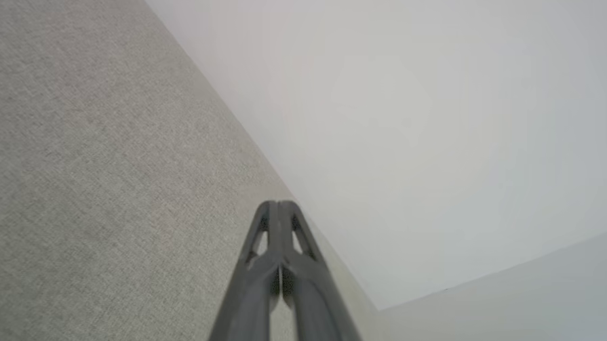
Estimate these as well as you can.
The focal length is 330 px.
1. What is the distance between the camera and pixel (416, 49)?
Options: 565mm | 1239mm | 2720mm
565mm
2. Tell me the distance from the viewpoint to pixel (442, 45).
Options: 554mm | 1185mm | 2535mm
554mm
3. Pixel (11, 333) is how far from the camera?
Options: 251mm | 466mm | 136mm | 864mm
136mm
4. Please give distance of pixel (416, 49) from pixel (9, 316).
Options: 596mm | 2167mm | 1136mm | 312mm
596mm
5. what is distance of pixel (142, 206) to the camera
Options: 222mm | 76mm | 155mm | 108mm
222mm
6. How far is pixel (9, 316) from me, looking through this camera?
Options: 137mm | 48mm | 81mm
137mm
7. Depth estimate for pixel (325, 9), please.
Options: 358mm | 237mm | 540mm
540mm
